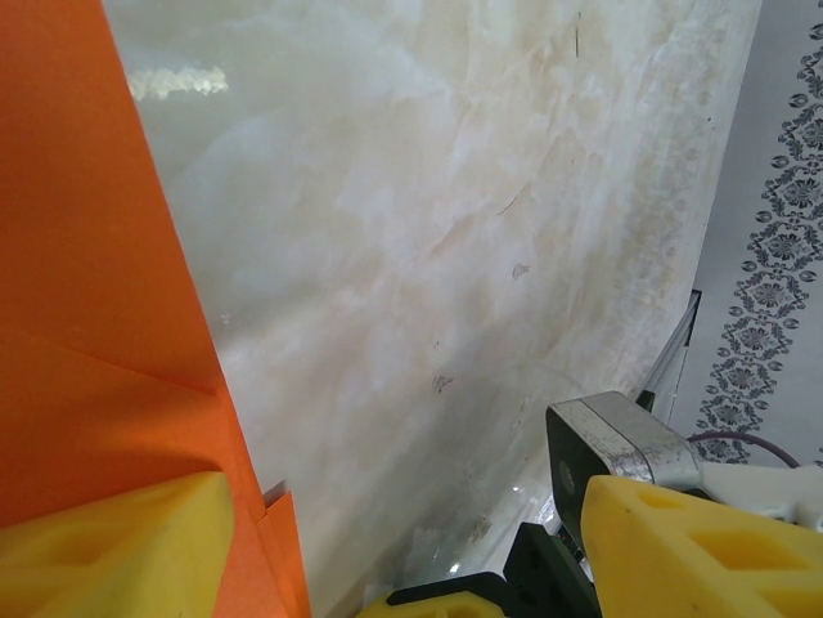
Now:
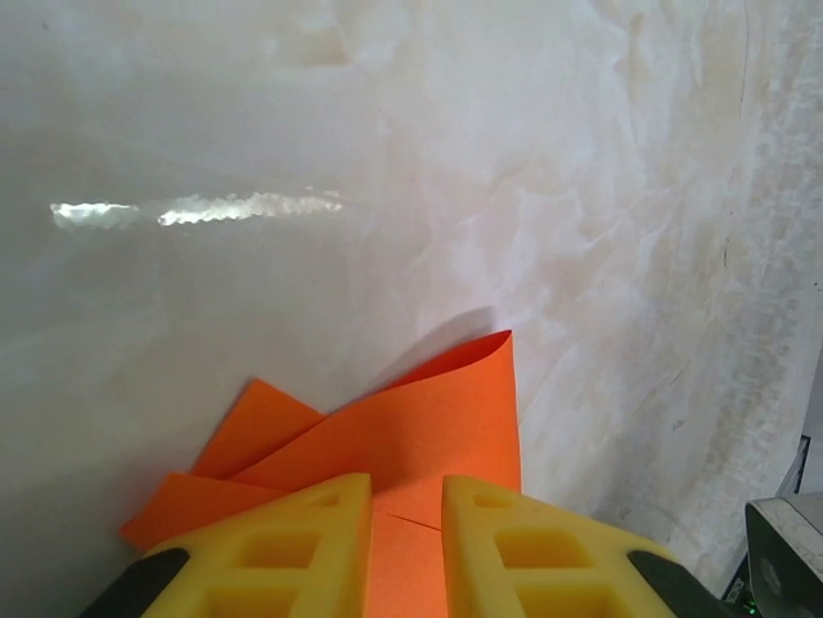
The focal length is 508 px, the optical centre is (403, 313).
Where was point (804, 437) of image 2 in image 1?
[695, 291]
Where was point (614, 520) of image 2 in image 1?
[423, 394]
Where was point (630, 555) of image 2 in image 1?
on the gripper
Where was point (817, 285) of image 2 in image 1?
[710, 121]
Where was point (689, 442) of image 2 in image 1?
[543, 293]
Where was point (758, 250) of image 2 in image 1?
[630, 49]
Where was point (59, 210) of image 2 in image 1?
out of view
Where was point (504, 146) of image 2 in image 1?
out of view
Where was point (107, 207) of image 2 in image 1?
out of view
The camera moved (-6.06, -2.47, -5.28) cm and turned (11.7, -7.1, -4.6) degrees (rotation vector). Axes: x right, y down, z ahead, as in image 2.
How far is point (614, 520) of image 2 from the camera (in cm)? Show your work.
Same point in image 1: (423, 394)
Lens distortion: small
With the camera's turn undone = (423, 394) rotated by (-11.7, 7.1, 4.6) degrees = (478, 511)
Parallax in x = 478 - 614 = -136 px
Pixels from centre = 478 - 403 = 75 px
Depth = (focal length * move right - pixels from centre * move ahead) / parallax = (508 * (-6.06) - 75 * (-5.28)) / (-136) = (-3078.48 - (-396)) / (-136) = -2682.48 / (-136) = 19.7 cm
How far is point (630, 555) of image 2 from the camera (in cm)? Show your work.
Same point in image 1: it moves with the camera, so can't triangulate
Depth: about 6.2 cm
